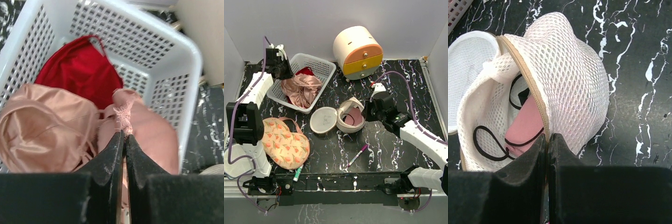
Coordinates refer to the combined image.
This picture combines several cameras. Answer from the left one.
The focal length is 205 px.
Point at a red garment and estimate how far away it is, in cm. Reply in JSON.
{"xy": [79, 68], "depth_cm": 33.7}
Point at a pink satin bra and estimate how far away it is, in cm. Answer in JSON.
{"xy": [44, 129], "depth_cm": 26.6}
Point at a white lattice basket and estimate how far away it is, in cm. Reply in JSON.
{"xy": [188, 54], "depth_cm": 33.2}
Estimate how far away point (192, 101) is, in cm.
31.4
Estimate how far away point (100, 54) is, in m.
0.35
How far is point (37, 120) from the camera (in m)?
0.26
